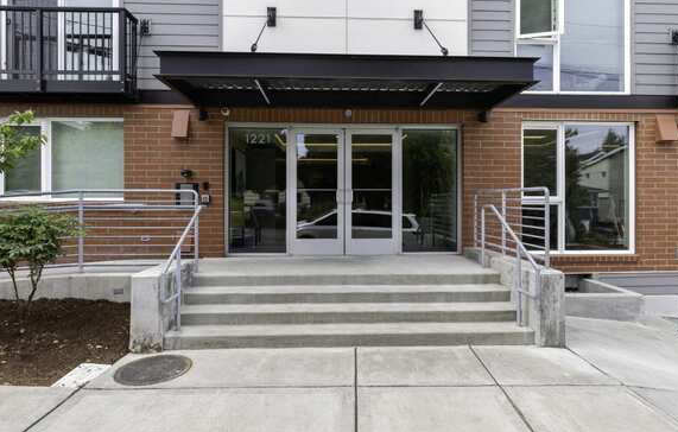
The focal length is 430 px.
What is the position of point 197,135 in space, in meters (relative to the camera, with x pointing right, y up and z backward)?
(-2.25, 1.28, -6.75)

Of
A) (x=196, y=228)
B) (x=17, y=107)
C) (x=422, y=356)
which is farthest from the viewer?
(x=17, y=107)

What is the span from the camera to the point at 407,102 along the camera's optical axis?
6.73 meters

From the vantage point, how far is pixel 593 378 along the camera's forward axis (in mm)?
3871

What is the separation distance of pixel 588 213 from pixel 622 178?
836mm

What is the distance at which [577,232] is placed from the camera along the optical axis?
7.18m

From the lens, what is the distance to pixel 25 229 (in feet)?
14.9

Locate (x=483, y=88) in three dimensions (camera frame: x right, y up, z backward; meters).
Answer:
(2.07, 1.82, -6.03)

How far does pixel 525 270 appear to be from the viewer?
4915mm

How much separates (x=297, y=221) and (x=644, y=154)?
583cm

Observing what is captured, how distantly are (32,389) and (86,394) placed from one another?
48 cm

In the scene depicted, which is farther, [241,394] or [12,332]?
[12,332]

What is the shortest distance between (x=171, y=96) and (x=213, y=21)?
4.46 ft

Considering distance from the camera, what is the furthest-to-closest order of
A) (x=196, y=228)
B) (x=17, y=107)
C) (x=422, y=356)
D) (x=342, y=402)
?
(x=17, y=107) > (x=196, y=228) > (x=422, y=356) > (x=342, y=402)

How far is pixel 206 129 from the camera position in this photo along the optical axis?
22.1 ft

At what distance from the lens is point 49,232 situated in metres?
4.65

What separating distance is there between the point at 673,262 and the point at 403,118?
5.08 metres

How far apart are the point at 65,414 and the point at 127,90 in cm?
468

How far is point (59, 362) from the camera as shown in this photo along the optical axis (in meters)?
4.18

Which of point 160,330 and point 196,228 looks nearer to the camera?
point 160,330

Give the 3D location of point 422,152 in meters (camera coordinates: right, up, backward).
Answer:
(1.40, 1.07, -7.13)

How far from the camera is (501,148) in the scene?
22.8 ft

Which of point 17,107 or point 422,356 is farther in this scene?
point 17,107
